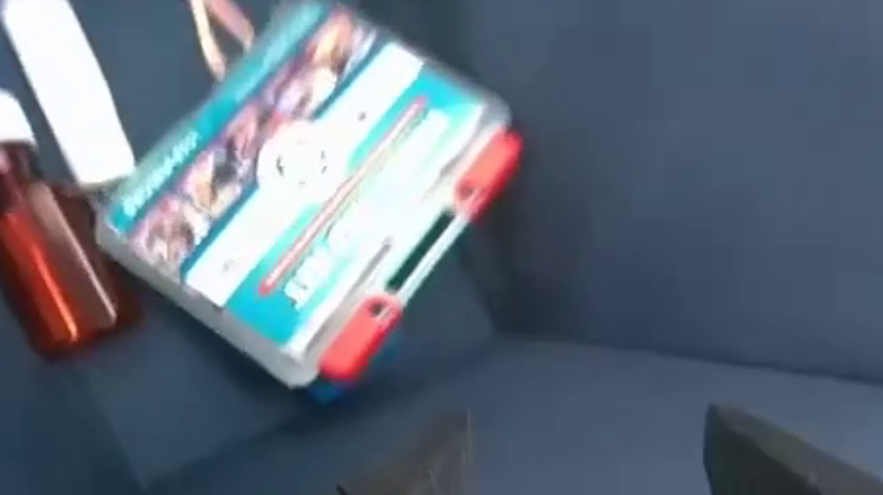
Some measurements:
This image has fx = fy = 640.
Judged from the camera's view, is the sentence 'the red-capped vial is not on the gripper's right' true or false?
true
If the photo is revealed on screen with a downward wipe, which of the white tube or the red-capped vial shows up first?
the white tube
